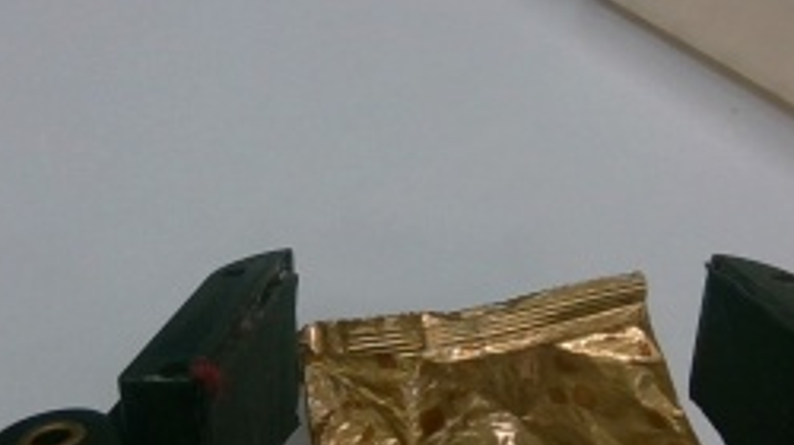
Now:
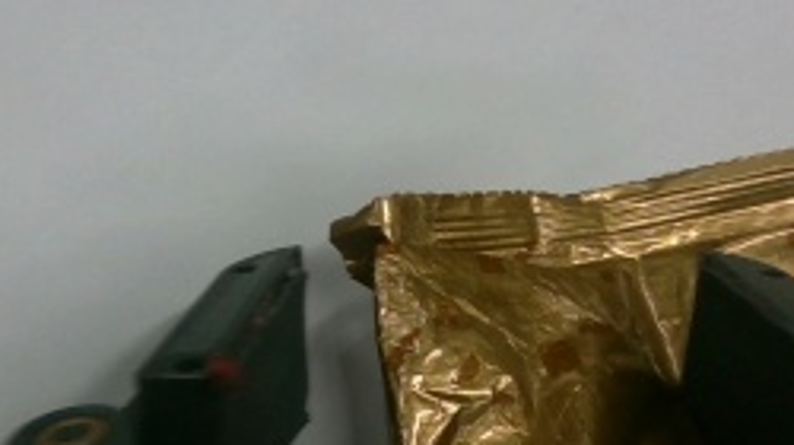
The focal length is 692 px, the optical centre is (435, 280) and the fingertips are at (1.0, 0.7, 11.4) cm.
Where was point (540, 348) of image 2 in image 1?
[419, 417]
